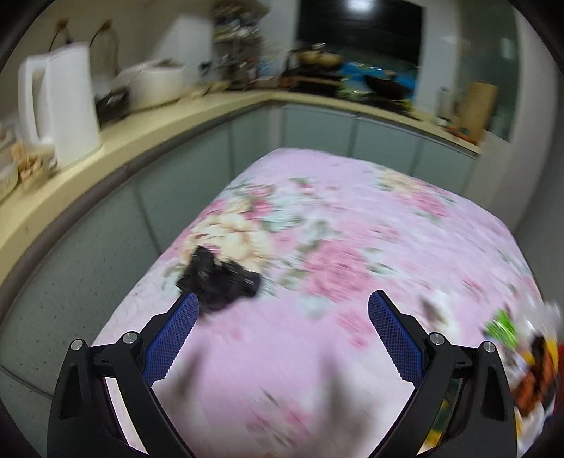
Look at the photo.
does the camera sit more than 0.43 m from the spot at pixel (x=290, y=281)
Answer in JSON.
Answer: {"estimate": false}
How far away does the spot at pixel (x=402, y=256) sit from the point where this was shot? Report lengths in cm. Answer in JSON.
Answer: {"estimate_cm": 24.4}
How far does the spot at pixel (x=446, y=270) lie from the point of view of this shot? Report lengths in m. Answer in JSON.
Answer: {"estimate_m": 0.228}
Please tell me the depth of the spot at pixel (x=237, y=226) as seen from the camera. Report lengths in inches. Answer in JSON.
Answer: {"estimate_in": 10.5}
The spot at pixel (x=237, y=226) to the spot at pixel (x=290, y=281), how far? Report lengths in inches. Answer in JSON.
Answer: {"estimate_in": 4.0}
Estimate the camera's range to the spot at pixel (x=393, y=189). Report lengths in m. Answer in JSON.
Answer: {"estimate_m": 0.363}
